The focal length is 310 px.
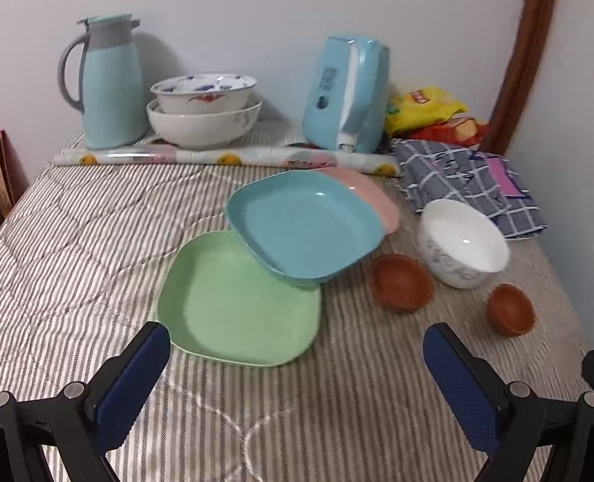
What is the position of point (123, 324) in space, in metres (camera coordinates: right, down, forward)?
(-0.169, 0.081, 0.254)

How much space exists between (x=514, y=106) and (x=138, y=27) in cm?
86.1

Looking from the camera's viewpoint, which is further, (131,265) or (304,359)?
(131,265)

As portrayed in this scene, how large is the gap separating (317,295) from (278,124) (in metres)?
0.425

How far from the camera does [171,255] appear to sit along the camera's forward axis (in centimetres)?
32.2

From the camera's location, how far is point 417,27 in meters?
0.480

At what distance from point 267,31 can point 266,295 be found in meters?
0.486

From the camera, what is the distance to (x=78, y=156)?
1.338ft

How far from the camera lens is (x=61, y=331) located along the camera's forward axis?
231 millimetres

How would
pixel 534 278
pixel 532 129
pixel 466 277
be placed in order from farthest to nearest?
1. pixel 532 129
2. pixel 534 278
3. pixel 466 277

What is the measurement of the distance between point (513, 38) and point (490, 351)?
712 millimetres

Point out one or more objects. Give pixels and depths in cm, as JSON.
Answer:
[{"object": "light-blue thermos jug", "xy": [109, 87], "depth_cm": 38.8}, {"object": "rolled sheet", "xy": [223, 157], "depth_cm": 44.0}, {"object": "white bowl", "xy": [463, 241], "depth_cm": 36.2}, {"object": "green plate", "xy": [238, 305], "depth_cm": 28.6}, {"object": "blue plate", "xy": [302, 226], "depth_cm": 32.6}, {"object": "folded checked cloth", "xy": [466, 181], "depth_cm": 44.8}]

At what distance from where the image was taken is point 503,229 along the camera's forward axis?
42.5cm

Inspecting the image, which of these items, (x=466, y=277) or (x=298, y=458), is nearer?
(x=298, y=458)

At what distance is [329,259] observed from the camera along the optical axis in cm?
29.1

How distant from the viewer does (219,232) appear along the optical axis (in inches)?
12.44

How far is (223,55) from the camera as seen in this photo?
1.637ft

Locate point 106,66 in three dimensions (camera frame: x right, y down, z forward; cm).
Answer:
(-31.0, -28.3, 36.3)
